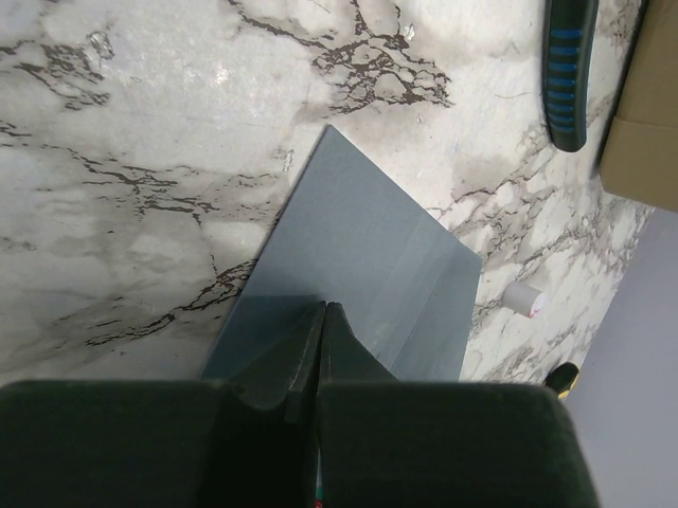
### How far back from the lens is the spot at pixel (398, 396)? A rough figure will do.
3 centimetres

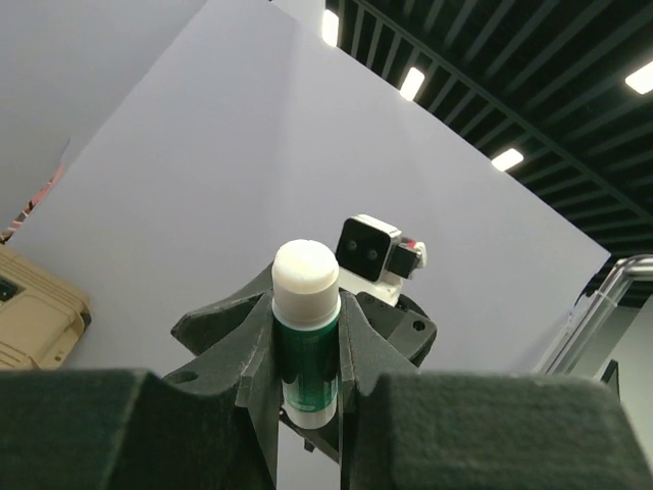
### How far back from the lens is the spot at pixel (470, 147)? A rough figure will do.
82 centimetres

